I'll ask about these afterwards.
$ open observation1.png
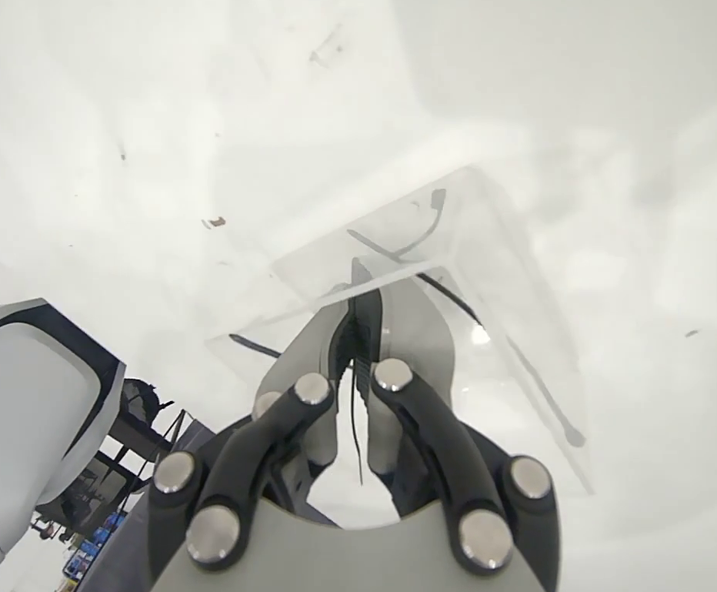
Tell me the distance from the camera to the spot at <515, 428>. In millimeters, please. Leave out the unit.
157
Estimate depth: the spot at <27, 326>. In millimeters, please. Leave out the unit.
415
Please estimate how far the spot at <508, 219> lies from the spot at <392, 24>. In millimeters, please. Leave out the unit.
55
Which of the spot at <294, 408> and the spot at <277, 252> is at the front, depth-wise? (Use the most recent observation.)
spot at <294, 408>
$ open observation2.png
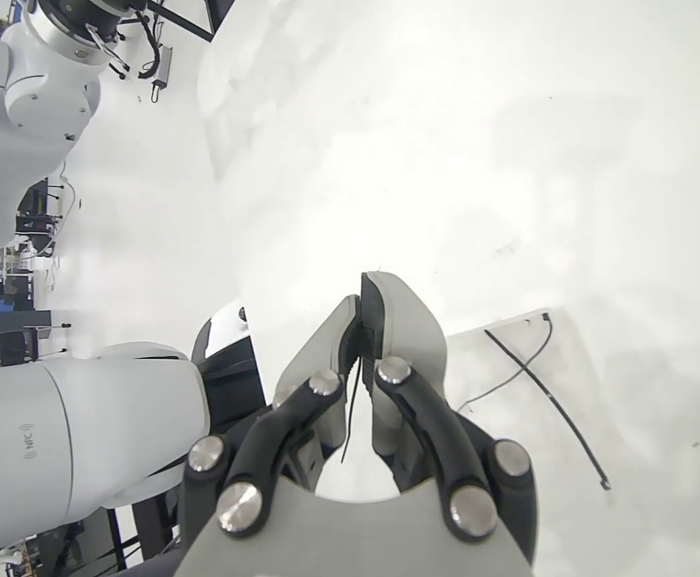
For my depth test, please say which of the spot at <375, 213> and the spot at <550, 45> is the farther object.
spot at <375, 213>
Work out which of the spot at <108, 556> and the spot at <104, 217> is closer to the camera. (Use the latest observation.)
spot at <108, 556>
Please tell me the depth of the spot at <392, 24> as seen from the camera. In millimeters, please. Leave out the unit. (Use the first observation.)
78
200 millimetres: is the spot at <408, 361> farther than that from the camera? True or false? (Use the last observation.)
False
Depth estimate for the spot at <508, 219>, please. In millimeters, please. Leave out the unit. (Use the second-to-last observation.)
99
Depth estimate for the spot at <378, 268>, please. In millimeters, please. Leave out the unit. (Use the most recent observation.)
243
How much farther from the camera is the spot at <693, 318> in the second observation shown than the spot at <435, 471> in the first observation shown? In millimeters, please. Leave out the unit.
62
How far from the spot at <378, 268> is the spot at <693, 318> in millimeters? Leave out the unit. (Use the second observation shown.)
173
